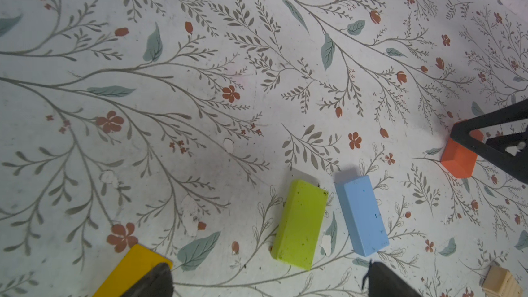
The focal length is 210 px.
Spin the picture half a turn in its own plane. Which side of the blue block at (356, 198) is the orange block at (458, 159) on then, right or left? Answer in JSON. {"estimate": "left"}
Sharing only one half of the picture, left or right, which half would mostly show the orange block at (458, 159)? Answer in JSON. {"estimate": "right"}
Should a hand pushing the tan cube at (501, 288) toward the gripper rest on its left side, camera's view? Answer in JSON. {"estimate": "no"}
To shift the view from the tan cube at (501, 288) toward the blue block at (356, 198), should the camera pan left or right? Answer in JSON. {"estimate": "left"}
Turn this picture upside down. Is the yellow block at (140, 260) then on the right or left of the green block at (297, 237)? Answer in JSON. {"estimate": "right"}
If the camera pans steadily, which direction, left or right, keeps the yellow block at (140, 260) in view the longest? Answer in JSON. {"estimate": "left"}
